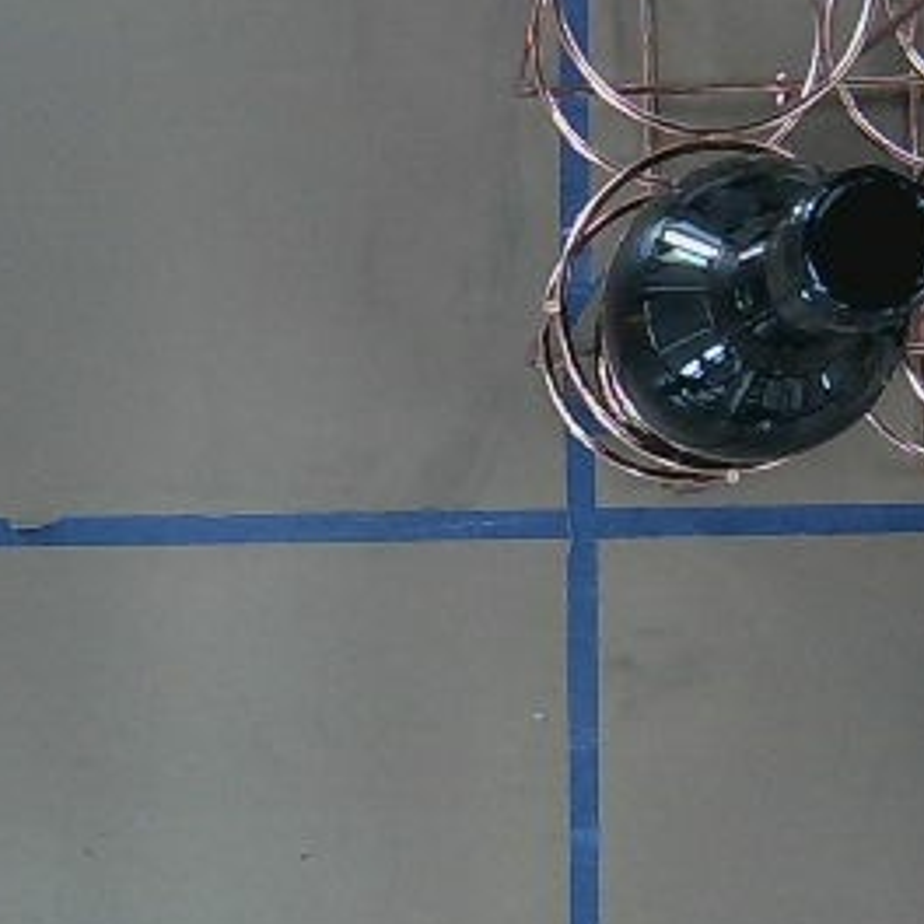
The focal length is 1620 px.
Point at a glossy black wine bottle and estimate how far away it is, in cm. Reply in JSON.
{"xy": [768, 281], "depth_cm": 31.2}
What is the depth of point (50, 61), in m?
0.537
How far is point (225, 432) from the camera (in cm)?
53.8
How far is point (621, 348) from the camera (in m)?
0.380
